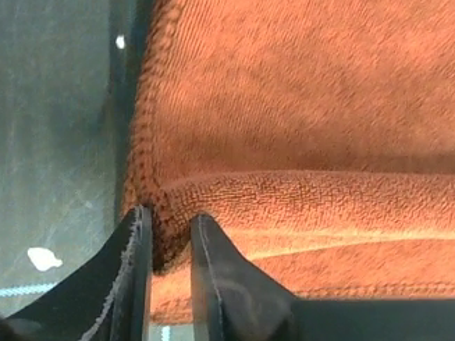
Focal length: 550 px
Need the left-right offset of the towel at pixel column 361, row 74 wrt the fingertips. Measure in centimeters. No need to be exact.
My estimate is 7 centimeters right.
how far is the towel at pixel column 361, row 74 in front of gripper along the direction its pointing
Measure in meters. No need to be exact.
Approximately 0.06 meters.
